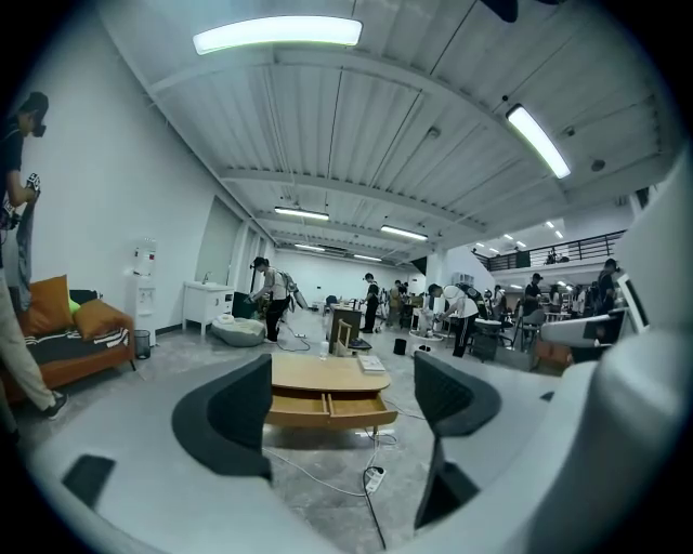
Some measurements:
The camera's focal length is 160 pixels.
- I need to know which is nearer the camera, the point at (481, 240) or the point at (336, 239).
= point at (481, 240)
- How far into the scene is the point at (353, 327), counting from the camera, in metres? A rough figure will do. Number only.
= 2.6
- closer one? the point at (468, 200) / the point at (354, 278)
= point at (468, 200)
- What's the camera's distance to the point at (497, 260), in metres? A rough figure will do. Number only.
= 4.3
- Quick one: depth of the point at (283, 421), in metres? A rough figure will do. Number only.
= 0.6
